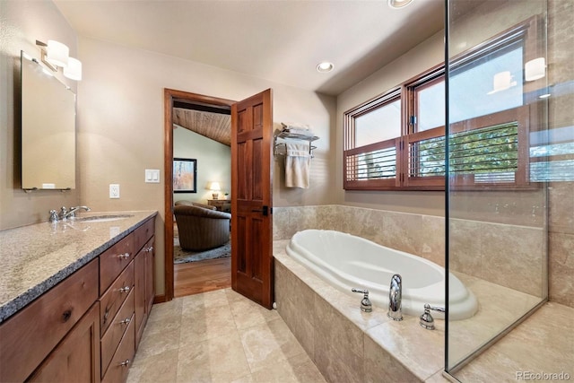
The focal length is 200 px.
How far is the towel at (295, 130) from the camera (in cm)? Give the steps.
Edge pixels: (281, 129), (313, 133)
Real size ≈ 37.8 cm
Size in the image = √((313 − 281)² + (133 − 129)²) = 32 px
Distance from the camera = focal length × real size ÷ size in the image = 200 × 37.8 ÷ 32 = 236.2 cm
